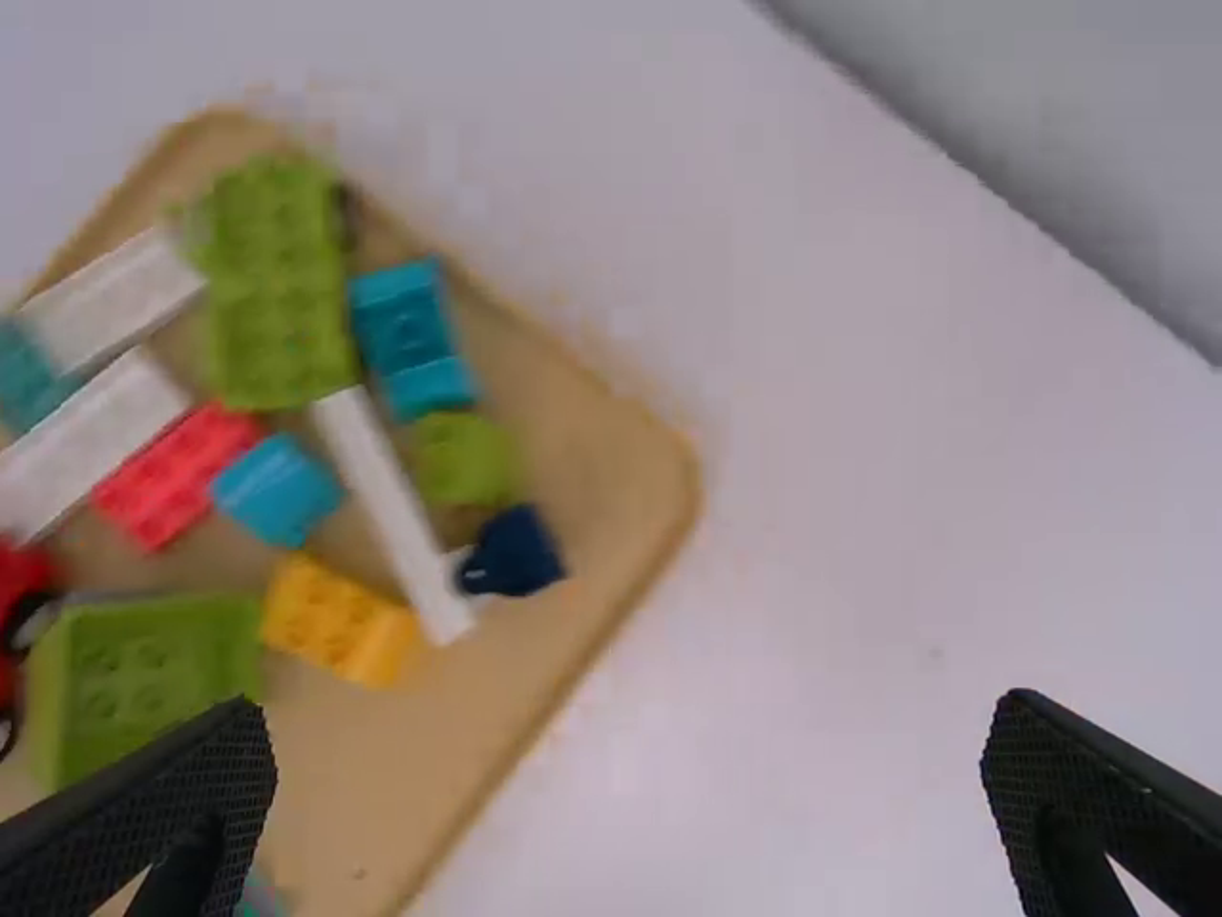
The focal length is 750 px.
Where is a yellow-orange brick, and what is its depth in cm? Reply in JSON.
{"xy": [340, 619], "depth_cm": 28.1}
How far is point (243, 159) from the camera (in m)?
0.308
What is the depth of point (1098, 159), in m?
0.315
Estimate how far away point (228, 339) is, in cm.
27.9
